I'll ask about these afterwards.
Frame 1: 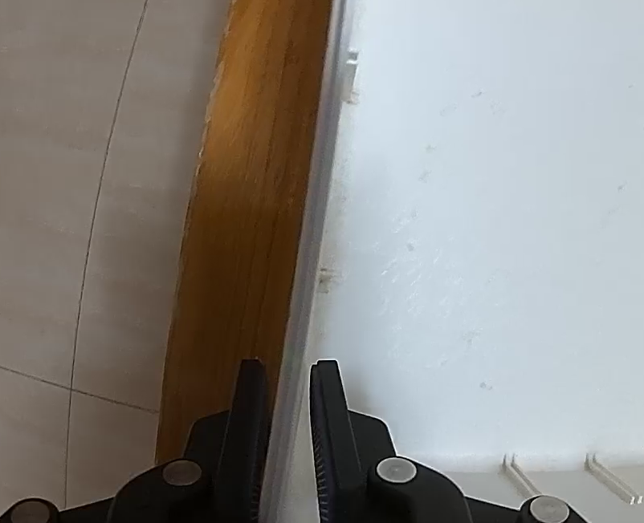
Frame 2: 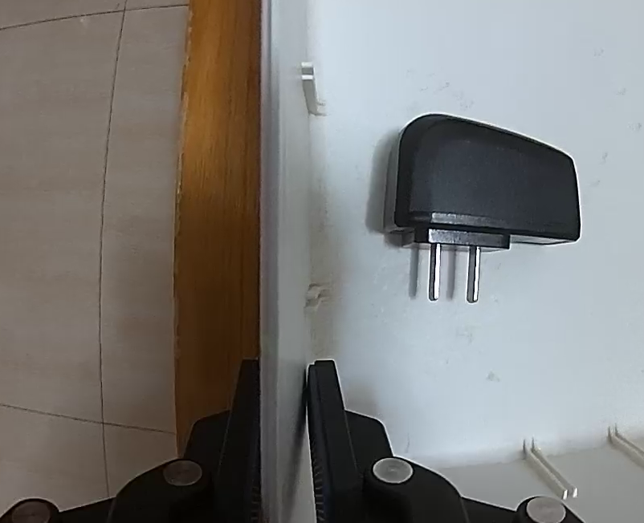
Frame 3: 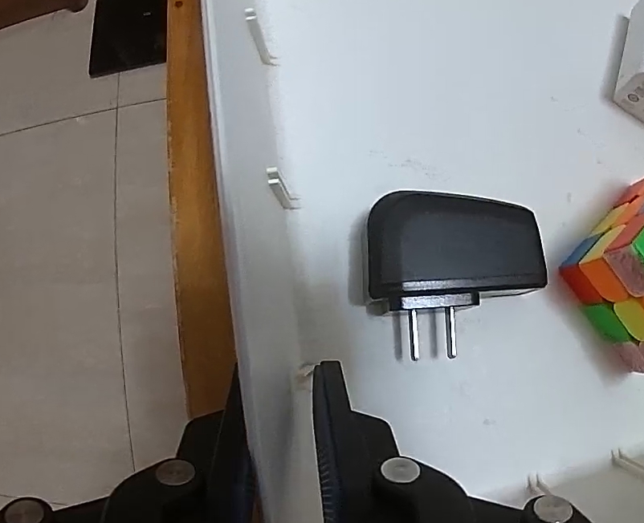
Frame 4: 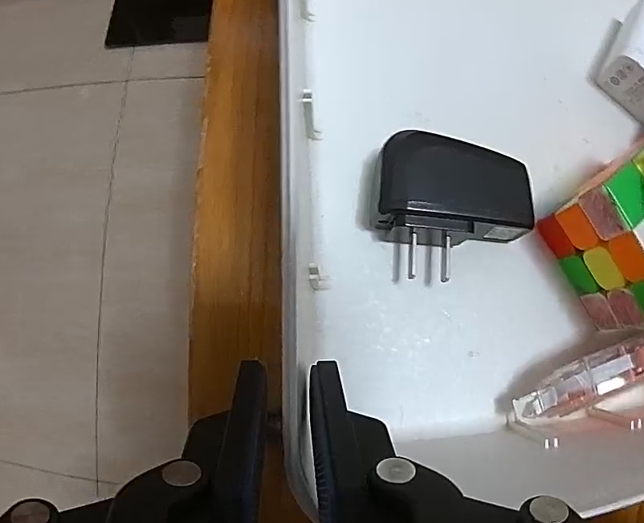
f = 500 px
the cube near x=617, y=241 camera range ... 14.8 cm
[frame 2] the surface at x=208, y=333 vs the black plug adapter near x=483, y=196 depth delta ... 2.0 cm
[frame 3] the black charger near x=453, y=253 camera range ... 15.0 cm
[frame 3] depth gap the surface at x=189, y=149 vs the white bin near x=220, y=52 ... 7.9 cm
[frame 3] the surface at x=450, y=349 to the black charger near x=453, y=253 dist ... 3.2 cm
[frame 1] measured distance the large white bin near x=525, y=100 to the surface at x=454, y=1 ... 4.4 cm
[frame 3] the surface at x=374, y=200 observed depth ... 17.6 cm
